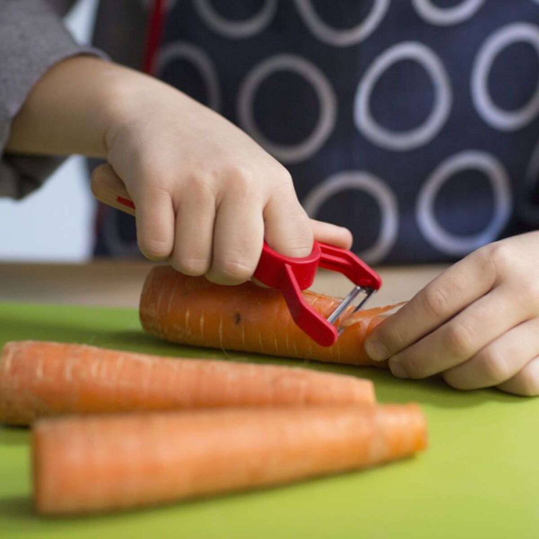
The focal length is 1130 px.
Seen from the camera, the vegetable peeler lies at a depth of 457 mm.
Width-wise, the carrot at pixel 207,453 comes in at 27 mm.
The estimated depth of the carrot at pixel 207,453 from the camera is 370 mm.
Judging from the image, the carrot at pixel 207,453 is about 129 mm long.
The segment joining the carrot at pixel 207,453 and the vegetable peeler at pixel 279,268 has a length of 109 mm.
